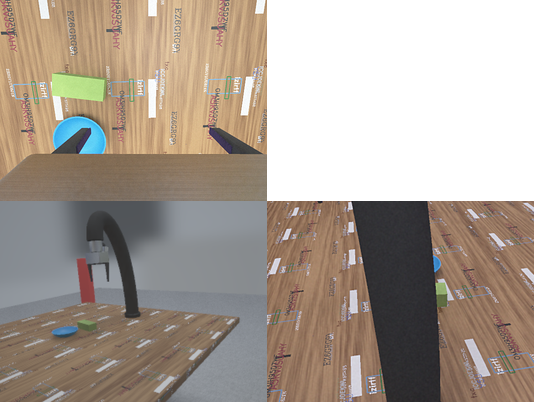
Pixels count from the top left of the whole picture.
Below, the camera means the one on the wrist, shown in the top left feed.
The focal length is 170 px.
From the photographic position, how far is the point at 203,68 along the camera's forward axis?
344 mm

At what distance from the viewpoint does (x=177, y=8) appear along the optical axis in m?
0.316

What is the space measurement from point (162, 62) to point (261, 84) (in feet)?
0.717

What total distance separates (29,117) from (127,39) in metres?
0.272

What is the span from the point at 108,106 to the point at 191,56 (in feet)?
0.667

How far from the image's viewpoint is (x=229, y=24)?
0.324 meters

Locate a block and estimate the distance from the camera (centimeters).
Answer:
[79,86], 31.8 centimeters

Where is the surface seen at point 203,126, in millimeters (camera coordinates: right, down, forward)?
(160, 59, 375)

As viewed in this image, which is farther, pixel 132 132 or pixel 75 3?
pixel 132 132

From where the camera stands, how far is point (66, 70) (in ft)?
1.124

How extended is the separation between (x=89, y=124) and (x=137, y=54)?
180mm

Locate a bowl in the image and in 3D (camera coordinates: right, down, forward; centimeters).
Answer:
[75, 125], at (-12.9, 5.5, 36.7)

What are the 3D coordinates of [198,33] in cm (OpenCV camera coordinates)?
(12.9, -13.2, 32.7)

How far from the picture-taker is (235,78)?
1.146 feet

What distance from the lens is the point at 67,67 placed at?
1.119 feet

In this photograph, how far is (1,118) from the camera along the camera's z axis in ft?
1.203

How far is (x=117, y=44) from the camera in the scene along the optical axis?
33.1 centimetres

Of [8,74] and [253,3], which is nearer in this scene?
[253,3]
